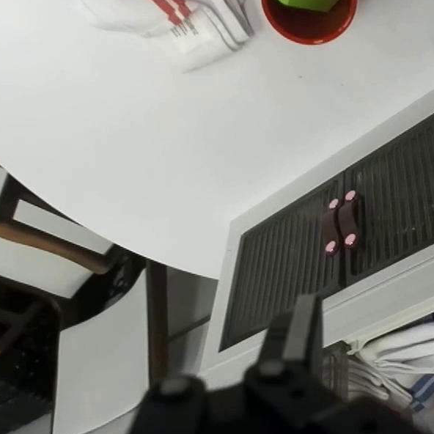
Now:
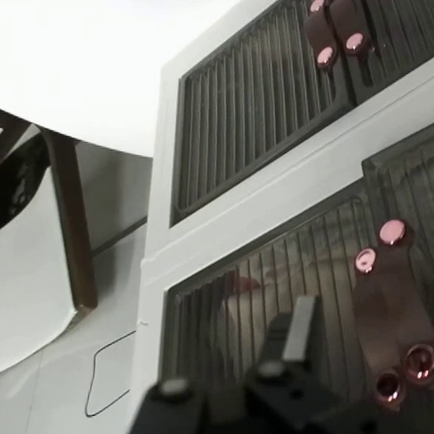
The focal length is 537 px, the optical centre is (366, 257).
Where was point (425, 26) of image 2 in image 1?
[395, 236]
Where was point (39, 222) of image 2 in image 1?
[132, 310]
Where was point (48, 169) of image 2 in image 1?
[144, 270]
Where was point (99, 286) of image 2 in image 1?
[171, 365]
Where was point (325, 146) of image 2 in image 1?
hidden
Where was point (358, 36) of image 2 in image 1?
[353, 236]
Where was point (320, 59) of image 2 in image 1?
[327, 248]
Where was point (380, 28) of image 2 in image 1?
[368, 232]
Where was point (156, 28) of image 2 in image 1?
[230, 195]
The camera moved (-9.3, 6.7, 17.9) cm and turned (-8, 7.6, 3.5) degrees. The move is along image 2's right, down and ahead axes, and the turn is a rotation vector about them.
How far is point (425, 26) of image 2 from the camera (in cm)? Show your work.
Match in image 1: (395, 236)
Lens distortion: small
Corrected for the turn = (395, 236) rotated by (8, -7.6, -3.5) degrees = (320, 160)
Parallax in y = 160 - 26 = 134 px
Pixels from centre = 160 - 257 = -97 px
Depth = (focal length * move down - pixels from centre * move ahead) / parallax = (537 * 6.7 - (-97) * 17.9) / 134 = (3597.9 - (-1736.3)) / 134 = 5334.2 / 134 = 39.8 cm
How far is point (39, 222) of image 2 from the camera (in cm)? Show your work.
Match in image 1: (132, 310)
Lens distortion: small
Corrected for the turn = (132, 310) rotated by (8, -7.6, -3.5) degrees = (45, 253)
Parallax in y = 253 - 222 = 31 px
Pixels from centre = 253 - 257 = -4 px
Depth = (focal length * move down - pixels from centre * move ahead) / parallax = (537 * 6.7 - (-4) * 17.9) / 31 = (3597.9 - (-71.6)) / 31 = 3669.5 / 31 = 118.4 cm
